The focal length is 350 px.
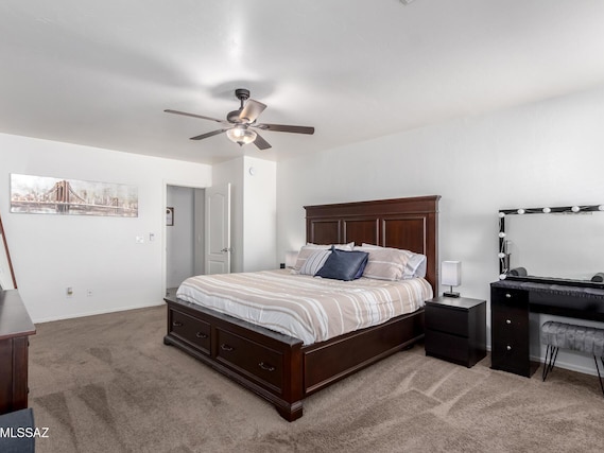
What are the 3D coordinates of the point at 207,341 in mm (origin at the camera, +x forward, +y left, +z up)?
(3174, 872, -1058)

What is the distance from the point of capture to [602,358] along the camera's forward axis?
9.20 ft

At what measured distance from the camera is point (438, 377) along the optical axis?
2993 millimetres

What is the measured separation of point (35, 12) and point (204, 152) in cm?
340

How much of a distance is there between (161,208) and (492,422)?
17.4 ft

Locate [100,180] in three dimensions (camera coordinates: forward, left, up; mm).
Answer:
(5157, 3037, 687)

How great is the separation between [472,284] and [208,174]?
4.71 m

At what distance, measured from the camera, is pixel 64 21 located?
207cm

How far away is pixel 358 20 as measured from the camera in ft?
6.91

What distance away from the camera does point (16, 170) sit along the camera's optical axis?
447 cm

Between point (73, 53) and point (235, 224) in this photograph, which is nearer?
point (73, 53)

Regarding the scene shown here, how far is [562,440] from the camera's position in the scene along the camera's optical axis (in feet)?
6.88

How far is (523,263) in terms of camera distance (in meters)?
3.41

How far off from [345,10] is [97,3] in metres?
1.39

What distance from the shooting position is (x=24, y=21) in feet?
6.79

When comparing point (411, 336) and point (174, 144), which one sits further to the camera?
point (174, 144)

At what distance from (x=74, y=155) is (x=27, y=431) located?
4.57 meters

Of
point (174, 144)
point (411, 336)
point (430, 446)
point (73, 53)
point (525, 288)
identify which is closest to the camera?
point (430, 446)

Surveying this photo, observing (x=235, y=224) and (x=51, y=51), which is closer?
(x=51, y=51)

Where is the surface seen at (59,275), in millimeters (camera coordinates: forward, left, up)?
(4781, 3384, -683)

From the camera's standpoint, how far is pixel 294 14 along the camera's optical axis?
203 cm

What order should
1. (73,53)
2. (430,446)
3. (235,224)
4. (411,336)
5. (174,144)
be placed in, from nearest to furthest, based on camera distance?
(430,446)
(73,53)
(411,336)
(174,144)
(235,224)

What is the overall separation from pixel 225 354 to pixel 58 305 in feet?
10.8
